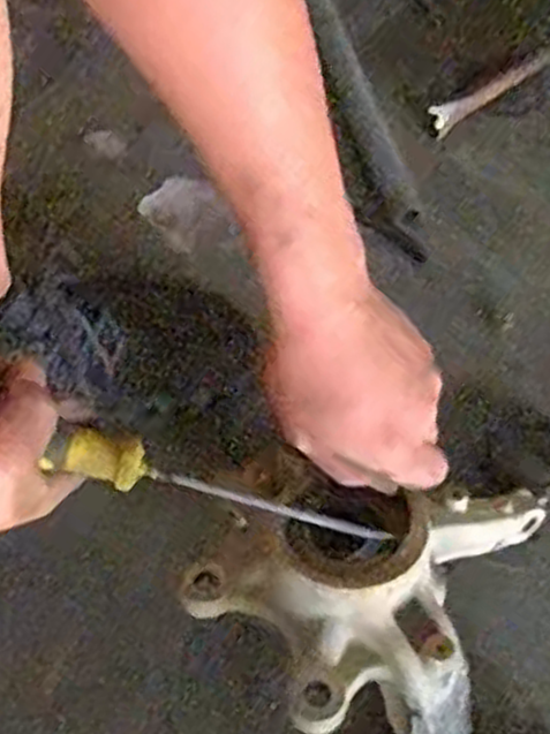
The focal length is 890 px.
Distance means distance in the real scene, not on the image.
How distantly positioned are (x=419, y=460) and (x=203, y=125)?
0.196m

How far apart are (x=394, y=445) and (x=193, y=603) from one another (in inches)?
6.00

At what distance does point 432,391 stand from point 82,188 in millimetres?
365

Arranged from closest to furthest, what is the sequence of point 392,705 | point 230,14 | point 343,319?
point 230,14, point 343,319, point 392,705

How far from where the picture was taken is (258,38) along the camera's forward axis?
0.387 metres

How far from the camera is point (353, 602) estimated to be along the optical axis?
0.450 meters

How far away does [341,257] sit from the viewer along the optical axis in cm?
43.7

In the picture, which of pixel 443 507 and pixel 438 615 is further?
pixel 443 507

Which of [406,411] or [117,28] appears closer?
[117,28]

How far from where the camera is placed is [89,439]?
1.492ft

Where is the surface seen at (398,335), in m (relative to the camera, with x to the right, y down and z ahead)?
(0.063, -0.015, 0.462)

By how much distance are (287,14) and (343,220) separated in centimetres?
9.3

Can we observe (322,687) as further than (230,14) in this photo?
Yes

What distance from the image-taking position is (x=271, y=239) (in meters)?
0.417

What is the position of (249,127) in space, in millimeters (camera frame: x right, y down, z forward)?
(-11, -102, 400)

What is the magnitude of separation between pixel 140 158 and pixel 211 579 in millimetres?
372

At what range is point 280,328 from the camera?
44.1cm

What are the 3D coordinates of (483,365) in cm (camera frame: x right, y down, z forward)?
(15.5, 0.1, 67.0)

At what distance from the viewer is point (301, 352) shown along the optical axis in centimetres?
43.8

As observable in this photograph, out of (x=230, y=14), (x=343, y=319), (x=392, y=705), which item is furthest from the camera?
(x=392, y=705)

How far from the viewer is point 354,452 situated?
449 millimetres

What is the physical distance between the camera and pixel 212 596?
19.69 inches

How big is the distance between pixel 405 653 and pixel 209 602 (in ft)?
0.383
